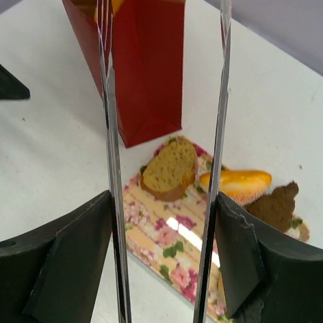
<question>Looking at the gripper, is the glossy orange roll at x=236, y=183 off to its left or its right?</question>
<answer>right</answer>
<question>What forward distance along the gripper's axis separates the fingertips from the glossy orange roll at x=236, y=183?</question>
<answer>16.2 centimetres</answer>
